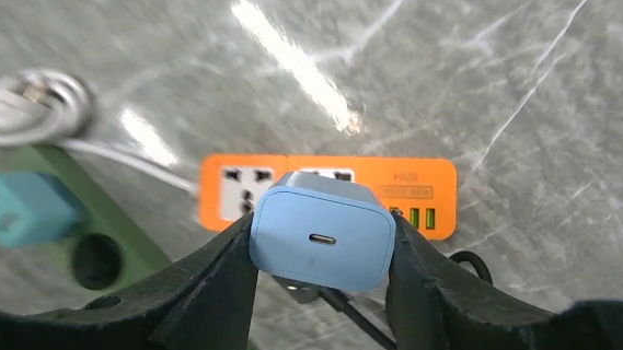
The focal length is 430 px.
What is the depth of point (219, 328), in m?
0.098
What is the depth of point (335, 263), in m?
0.129
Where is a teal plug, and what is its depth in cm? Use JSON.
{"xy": [26, 207], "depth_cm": 23.4}
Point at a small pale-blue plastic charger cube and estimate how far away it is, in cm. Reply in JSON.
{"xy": [323, 231], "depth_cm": 12.8}
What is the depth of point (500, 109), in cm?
28.5
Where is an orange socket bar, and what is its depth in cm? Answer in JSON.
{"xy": [415, 187], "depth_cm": 25.9}
